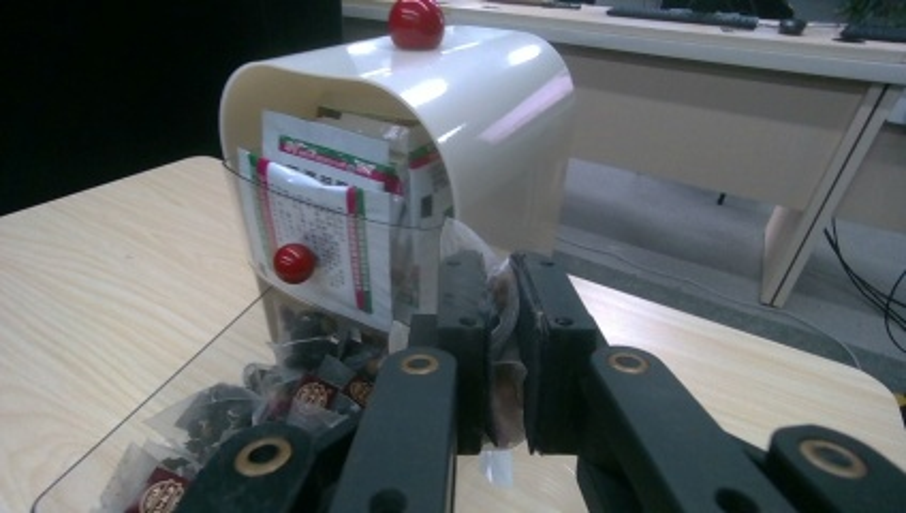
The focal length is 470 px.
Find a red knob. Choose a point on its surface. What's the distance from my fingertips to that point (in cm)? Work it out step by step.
Where the fingertips would meet: pixel (489, 283), depth ≈ 11.2 cm
Red knob: pixel (293, 257), depth ≈ 19.2 cm
Ahead = object depth - fingertip depth = 19.2 - 11.2 = 8.0 cm
Right of the fingertips ≈ -7.4 cm
Down from the fingertips ≈ -0.6 cm
Distance = √(ahead² + right² + down²) = √(8.0² + (-7.4)² + (-0.6)²) = 10.9 cm
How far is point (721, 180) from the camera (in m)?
1.429
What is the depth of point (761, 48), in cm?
121.4
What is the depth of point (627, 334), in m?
0.373
